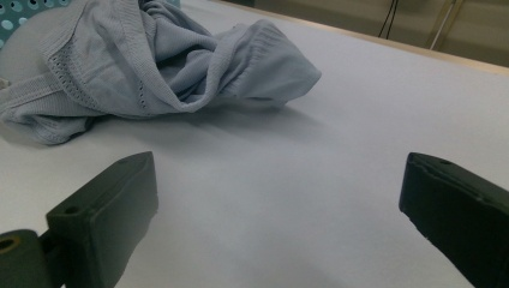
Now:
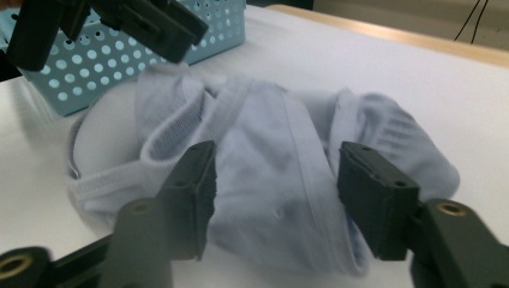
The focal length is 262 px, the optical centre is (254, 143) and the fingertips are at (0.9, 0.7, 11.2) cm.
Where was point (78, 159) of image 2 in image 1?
[5, 69]
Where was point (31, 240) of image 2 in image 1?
out of view
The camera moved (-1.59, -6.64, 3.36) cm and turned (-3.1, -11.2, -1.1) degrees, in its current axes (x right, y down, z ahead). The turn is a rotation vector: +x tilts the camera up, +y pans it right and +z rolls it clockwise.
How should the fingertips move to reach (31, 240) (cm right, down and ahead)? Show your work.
Match in image 1: out of view, so can't triangulate
Depth by eye ≈ 17.9 cm
Right of the camera ≈ -15.4 cm
Down from the camera ≈ 6.7 cm
Offset = (right, down, depth) - fingertips = (-15.4, 6.7, 17.9) - (0.9, 0.7, 11.2) = (-16.3, 6.0, 6.7) cm
Between the fingers? no
